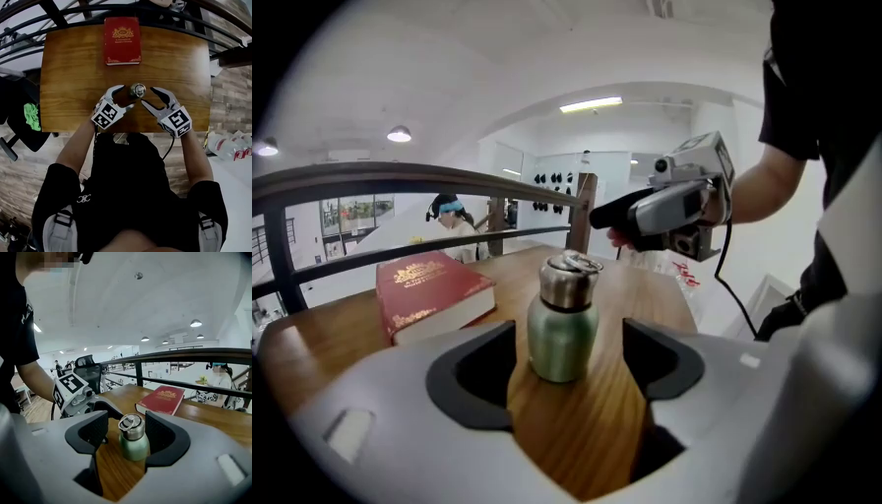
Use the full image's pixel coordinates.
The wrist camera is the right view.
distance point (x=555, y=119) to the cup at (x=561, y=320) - 440 centimeters.
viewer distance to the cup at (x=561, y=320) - 11 centimeters.
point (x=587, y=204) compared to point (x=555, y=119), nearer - Point (x=587, y=204).
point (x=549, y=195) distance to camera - 79 centimeters.
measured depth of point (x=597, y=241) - 335 centimeters.
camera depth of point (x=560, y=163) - 337 centimeters.
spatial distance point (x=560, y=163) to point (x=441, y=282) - 388 centimeters.
